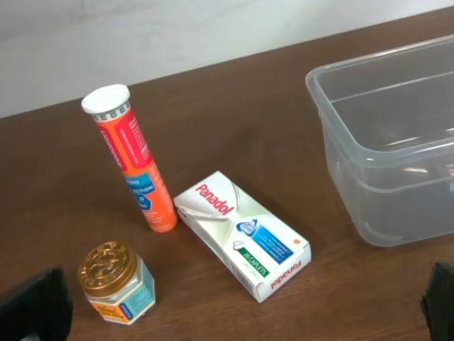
Scanning the image from right to left, would you reach the slim orange tube before or after the gripper?
after
In photo terms, if a rope tied to the slim orange tube is pulled leftwards, does the slim orange tube move toward the centre or away from the centre?
away from the centre
